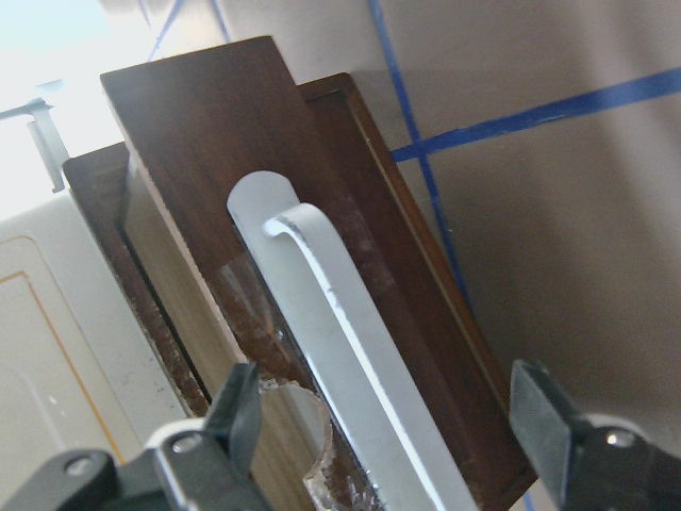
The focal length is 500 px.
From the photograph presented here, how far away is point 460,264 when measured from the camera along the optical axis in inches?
14.18

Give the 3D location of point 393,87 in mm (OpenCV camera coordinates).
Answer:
(30, -113, 339)

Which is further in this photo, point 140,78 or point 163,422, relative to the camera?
point 163,422

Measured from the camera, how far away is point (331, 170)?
222 millimetres

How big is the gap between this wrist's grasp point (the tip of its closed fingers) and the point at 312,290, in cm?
5.5

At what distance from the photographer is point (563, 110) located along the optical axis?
0.248 metres

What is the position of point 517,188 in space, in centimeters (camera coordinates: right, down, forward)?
(9.9, -3.8, 29.3)

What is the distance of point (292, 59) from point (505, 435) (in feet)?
1.134

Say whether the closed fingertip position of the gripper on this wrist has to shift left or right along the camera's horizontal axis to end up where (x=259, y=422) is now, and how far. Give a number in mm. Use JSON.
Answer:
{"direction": "left", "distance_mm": 38}

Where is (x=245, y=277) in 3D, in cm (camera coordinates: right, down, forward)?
(-4.1, 0.9, 19.7)

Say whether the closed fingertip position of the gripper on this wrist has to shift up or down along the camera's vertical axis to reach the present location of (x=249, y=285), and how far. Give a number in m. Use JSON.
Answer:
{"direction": "up", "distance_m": 0.026}

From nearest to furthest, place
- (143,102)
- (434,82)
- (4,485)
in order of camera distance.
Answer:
(143,102) < (4,485) < (434,82)

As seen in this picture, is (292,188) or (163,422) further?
(163,422)

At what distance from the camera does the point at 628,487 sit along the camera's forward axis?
0.082m

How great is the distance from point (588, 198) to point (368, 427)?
0.536ft

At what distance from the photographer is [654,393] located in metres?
0.278

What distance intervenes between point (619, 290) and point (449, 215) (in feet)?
0.393

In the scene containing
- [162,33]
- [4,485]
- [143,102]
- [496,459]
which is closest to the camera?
[143,102]

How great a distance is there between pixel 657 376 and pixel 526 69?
180mm

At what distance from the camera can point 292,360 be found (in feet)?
0.659

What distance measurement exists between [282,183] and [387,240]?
6.38 inches

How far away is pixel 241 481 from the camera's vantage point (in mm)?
83

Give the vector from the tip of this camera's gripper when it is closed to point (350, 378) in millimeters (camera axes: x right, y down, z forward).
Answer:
(-11, 12, 41)

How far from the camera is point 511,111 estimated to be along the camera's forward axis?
273 millimetres

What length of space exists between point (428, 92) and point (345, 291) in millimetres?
186

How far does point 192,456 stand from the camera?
9.8cm

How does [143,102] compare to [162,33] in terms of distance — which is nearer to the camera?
[143,102]
